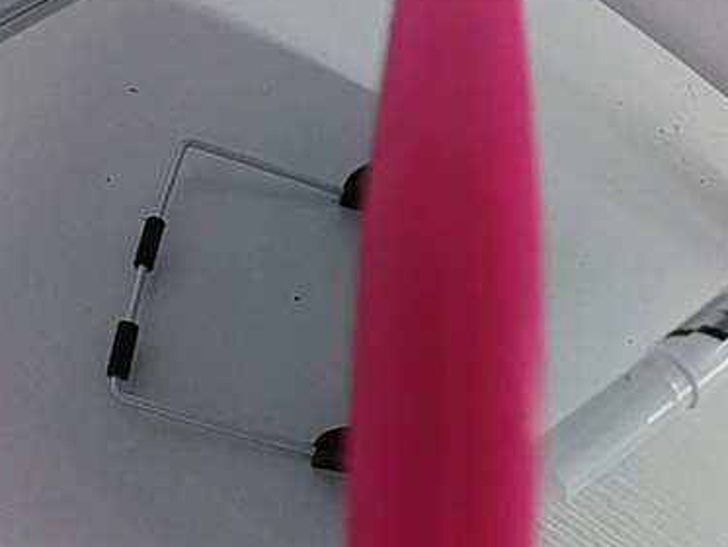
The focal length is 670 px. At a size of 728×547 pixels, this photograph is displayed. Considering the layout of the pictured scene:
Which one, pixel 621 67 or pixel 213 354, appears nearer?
pixel 213 354

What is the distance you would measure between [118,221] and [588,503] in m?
0.293

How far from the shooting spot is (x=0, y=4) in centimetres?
40.7

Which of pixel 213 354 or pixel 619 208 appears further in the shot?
pixel 619 208

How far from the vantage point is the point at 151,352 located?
309 mm

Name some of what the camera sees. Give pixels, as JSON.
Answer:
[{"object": "wire stand", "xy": [121, 350]}]

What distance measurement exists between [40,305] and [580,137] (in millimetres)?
399

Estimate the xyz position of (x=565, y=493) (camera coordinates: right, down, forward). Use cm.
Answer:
(2.3, 2.6, 7.3)

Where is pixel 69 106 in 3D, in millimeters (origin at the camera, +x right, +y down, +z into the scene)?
(-181, -101, 372)

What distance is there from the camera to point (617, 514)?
328mm

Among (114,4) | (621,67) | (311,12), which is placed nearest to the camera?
(114,4)

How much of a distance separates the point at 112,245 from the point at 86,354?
0.207 feet

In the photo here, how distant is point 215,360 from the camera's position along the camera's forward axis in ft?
1.038

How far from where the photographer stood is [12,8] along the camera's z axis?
41.3 cm

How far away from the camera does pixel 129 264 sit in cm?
33.0

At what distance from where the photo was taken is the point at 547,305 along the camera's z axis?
0.392 m

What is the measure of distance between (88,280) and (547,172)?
0.313 meters

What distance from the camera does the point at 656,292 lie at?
0.428 m
